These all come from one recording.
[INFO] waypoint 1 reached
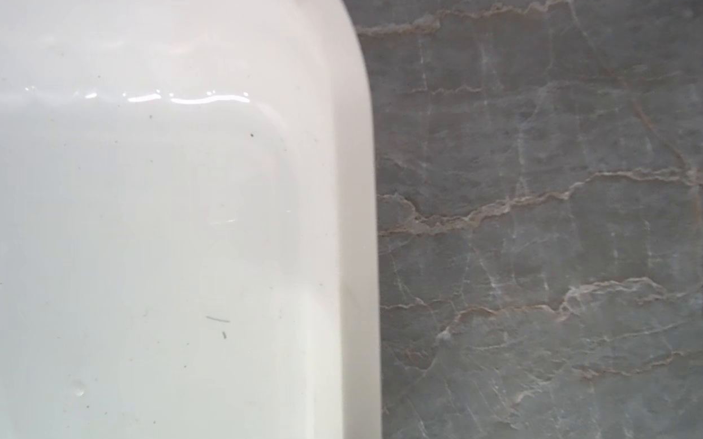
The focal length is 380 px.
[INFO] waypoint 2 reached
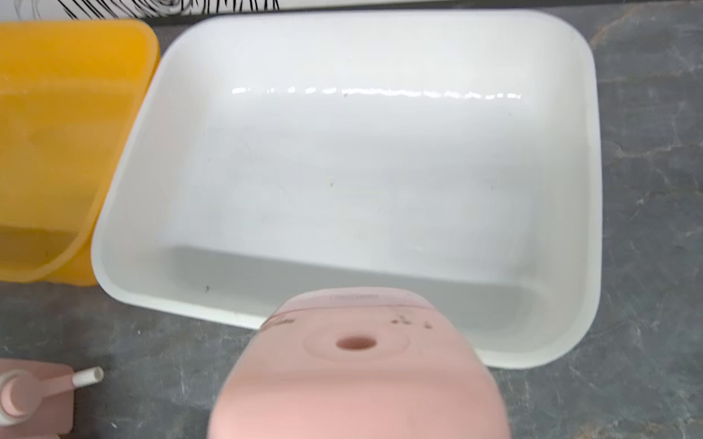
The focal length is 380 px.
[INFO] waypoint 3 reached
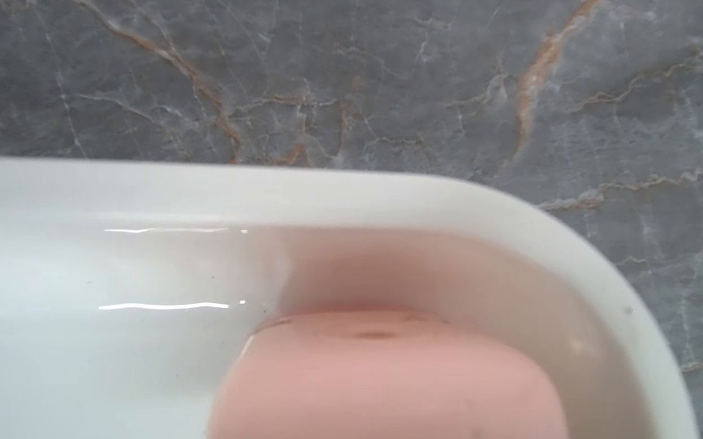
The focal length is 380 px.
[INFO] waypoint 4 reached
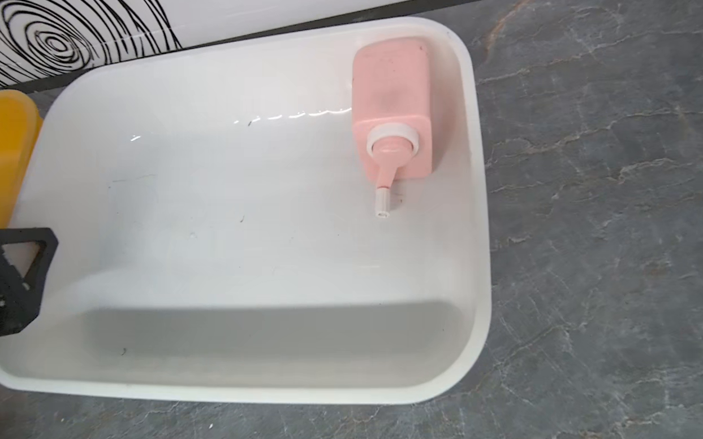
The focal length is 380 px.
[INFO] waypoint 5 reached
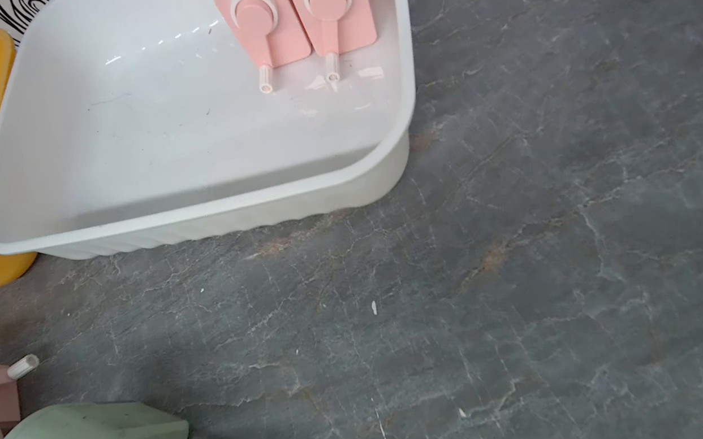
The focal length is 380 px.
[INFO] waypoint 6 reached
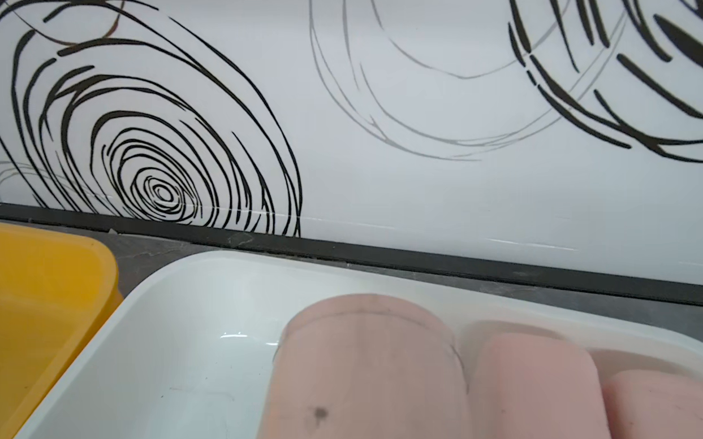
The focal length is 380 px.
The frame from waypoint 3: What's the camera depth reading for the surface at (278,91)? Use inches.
5.2 inches
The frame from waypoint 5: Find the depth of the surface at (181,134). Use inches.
14.5 inches
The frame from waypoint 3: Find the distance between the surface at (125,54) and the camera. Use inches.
5.0 inches
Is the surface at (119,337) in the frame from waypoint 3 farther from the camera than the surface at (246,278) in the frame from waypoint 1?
No
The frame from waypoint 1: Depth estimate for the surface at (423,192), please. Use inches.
5.8 inches
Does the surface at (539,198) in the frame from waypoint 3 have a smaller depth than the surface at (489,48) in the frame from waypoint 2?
Yes
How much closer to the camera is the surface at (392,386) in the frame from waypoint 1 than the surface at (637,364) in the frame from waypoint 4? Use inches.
3.6 inches
